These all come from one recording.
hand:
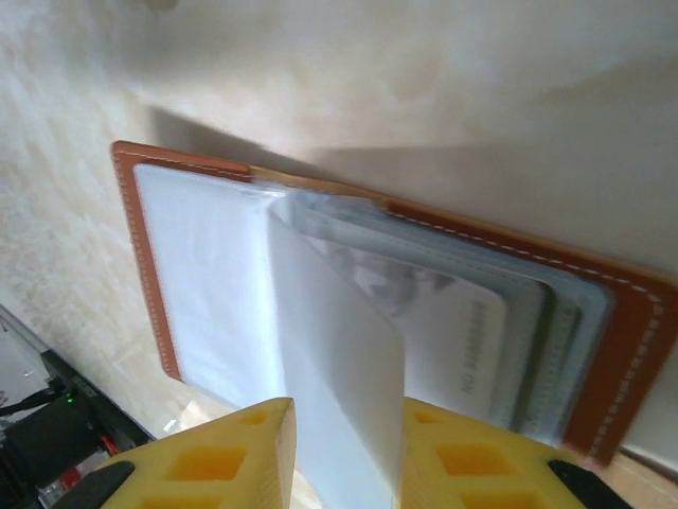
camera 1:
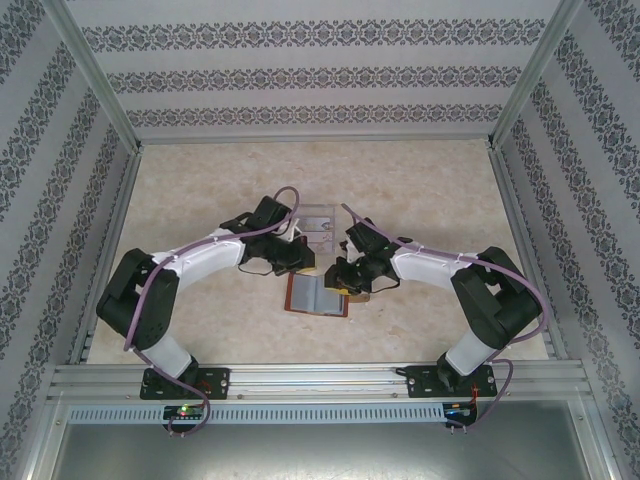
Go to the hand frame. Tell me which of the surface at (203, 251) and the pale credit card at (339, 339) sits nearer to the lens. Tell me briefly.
The pale credit card at (339, 339) is nearer the lens.
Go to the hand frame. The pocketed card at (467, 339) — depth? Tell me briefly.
Depth: 89 millimetres.
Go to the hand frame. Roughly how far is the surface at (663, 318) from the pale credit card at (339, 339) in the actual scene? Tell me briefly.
They're about 63 millimetres apart.
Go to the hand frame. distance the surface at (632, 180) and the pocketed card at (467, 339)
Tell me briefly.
~42 millimetres
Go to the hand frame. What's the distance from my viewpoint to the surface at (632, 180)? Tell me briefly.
67 millimetres.
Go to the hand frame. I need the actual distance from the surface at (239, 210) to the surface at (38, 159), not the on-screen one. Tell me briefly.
About 191 millimetres apart.
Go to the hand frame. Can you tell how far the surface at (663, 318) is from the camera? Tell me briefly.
Roughly 69 millimetres from the viewpoint.
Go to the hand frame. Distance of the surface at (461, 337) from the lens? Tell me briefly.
The surface at (461, 337) sits about 89 millimetres away.
